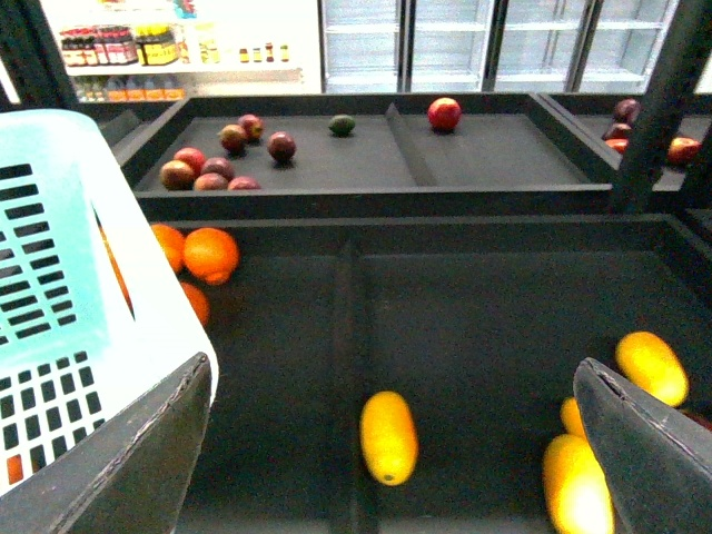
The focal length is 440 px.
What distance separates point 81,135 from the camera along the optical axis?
0.30 metres

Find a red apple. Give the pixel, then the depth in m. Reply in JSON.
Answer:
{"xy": [444, 111], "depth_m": 1.140}

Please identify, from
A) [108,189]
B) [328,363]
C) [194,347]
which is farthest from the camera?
[328,363]

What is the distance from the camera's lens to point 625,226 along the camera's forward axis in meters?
0.79

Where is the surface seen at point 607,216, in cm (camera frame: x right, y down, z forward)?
(45.8, -10.2, 80.0)

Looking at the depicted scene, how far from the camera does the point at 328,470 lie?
1.572ft

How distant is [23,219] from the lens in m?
0.33

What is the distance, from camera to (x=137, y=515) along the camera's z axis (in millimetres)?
73

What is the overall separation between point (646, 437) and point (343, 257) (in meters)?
0.70

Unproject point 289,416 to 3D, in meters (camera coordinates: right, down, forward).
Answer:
(-0.080, 0.173, 0.530)

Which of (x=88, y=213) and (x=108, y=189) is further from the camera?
(x=88, y=213)

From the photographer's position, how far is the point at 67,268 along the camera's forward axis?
0.36 meters

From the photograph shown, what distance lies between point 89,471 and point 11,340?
39.7cm

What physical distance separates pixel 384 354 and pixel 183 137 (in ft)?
2.64

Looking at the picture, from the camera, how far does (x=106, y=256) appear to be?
353 millimetres

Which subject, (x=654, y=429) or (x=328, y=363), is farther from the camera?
(x=328, y=363)

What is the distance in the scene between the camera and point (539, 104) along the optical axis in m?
1.14
